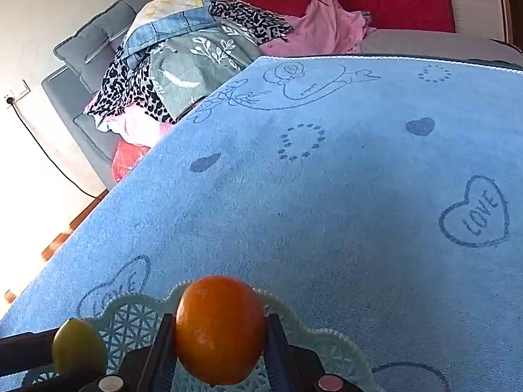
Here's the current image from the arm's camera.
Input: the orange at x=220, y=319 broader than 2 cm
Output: Yes
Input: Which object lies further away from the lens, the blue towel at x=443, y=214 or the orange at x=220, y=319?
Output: The blue towel
